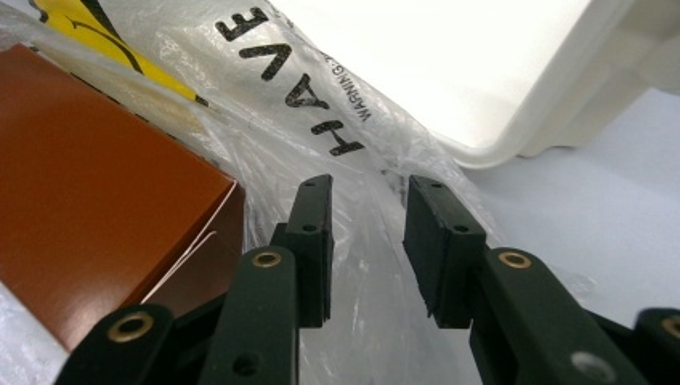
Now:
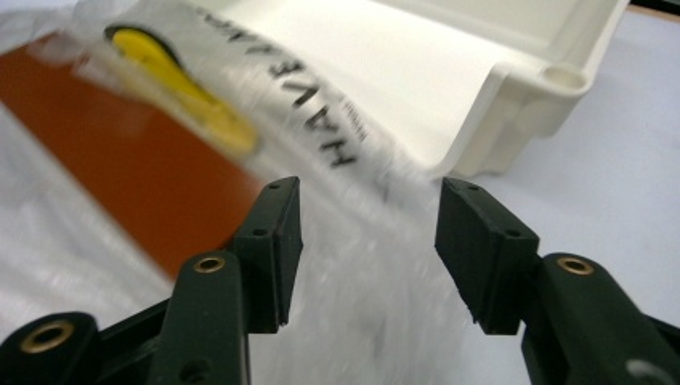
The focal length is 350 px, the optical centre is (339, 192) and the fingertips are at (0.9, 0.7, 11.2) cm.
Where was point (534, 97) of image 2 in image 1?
out of view
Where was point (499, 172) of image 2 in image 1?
[575, 146]
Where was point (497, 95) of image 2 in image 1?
[618, 27]
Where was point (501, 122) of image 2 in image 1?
[608, 71]
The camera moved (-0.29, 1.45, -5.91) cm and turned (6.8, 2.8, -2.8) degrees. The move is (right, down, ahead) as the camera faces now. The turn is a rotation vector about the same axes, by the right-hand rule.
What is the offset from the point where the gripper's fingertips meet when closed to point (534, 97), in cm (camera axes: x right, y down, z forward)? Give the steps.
In image 1: out of view, so can't triangulate
Estimated depth ≈ 13.8 cm
Right of the camera = (x - centre x) · depth / focal length = (534 - 339) · 13.8 / 350 = 7.7 cm
Down from the camera = (y - centre y) · depth / focal length = (97 - 192) · 13.8 / 350 = -3.7 cm
From the fingertips = (right, down, depth) - fingertips = (7.7, -3.7, 13.8) - (0.9, 0.7, 11.2) = (6.8, -4.4, 2.6) cm
Would closing now pinch that exact spot? no
